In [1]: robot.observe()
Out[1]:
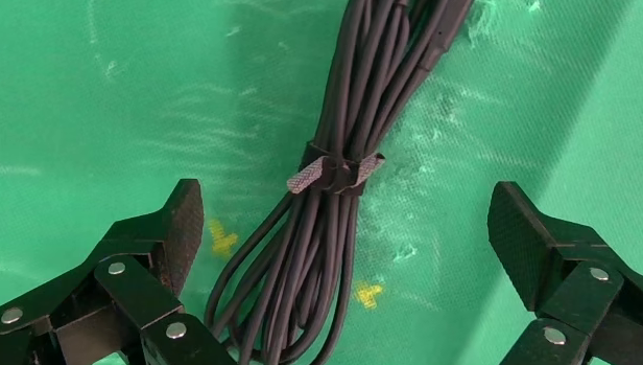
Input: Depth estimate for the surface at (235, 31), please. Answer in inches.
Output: About 6.3 inches.
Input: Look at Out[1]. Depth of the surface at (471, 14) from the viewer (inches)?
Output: About 6.3 inches.
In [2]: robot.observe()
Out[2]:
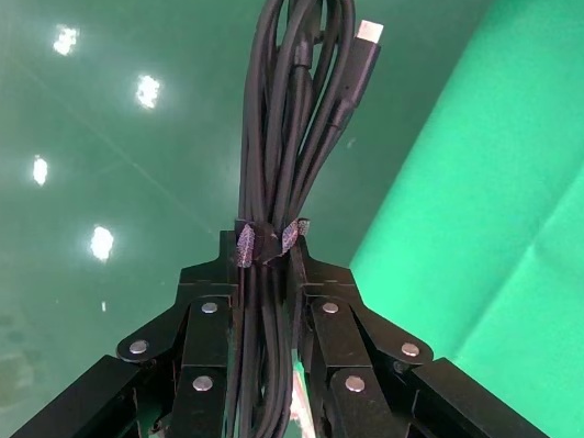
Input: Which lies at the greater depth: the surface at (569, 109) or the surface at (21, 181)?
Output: The surface at (21, 181).
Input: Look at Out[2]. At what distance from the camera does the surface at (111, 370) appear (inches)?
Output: About 3.7 inches.
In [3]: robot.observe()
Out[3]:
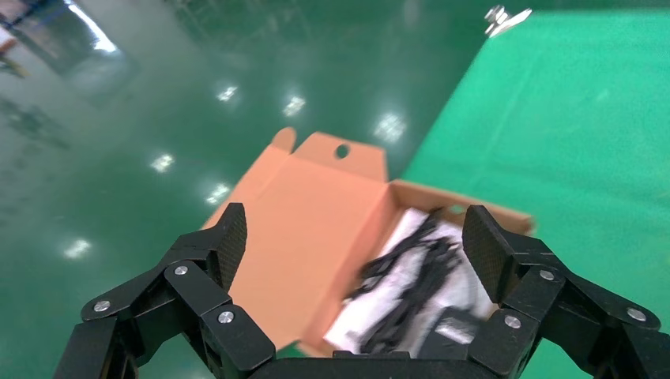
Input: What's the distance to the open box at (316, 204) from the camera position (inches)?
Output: About 20.7 inches.
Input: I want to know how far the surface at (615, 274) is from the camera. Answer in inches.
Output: About 13.7 inches.
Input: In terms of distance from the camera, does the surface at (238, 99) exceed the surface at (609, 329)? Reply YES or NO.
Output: YES.
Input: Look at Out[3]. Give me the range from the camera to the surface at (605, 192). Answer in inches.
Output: About 15.7 inches.
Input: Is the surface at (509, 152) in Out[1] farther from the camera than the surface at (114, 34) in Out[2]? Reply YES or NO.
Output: NO.
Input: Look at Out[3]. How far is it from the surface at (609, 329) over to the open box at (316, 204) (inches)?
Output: About 17.6 inches.
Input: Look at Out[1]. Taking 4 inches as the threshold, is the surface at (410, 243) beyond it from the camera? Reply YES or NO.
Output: YES.
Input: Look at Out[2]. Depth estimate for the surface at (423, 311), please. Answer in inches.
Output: About 14.9 inches.
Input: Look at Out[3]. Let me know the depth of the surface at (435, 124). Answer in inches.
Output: About 21.4 inches.
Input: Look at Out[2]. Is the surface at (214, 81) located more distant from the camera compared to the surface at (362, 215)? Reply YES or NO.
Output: YES.
